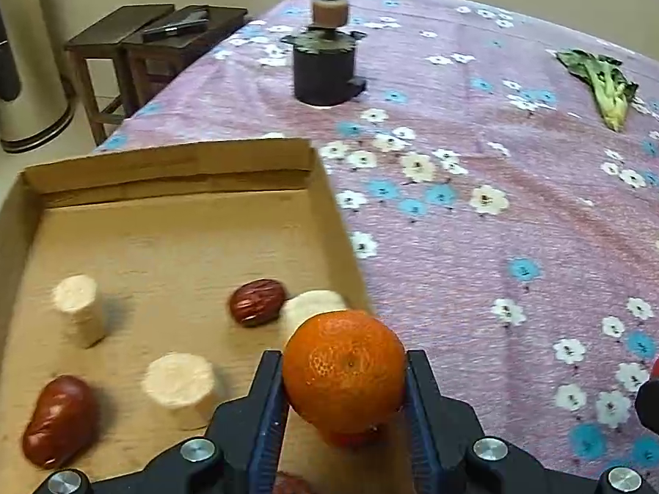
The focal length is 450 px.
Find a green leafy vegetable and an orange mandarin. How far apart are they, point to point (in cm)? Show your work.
Green leafy vegetable: pixel (603, 89), depth: about 43.4 cm
Orange mandarin: pixel (345, 368), depth: about 10.3 cm
Gap in the image plane: about 36.5 cm
Depth gap = 43.4 - 10.3 = 33.1 cm
Distance = sqrt(gap in the image plane^2 + depth gap^2) = sqrt(36.5^2 + 33.1^2) = 49.3 cm
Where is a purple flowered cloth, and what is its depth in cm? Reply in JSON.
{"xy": [585, 235], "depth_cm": 29.6}
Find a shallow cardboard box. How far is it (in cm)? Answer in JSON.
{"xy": [177, 166], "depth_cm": 27.6}
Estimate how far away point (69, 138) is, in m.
1.620
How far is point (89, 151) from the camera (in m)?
1.561
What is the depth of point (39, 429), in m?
0.150
